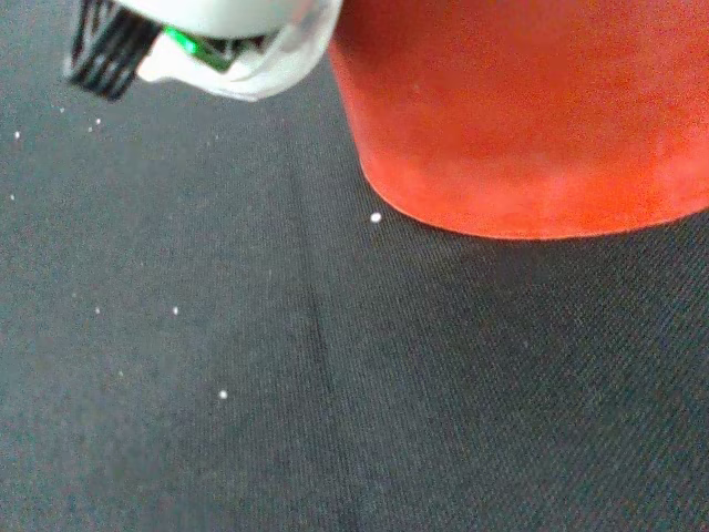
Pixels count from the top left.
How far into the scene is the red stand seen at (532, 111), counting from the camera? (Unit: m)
about 0.106 m

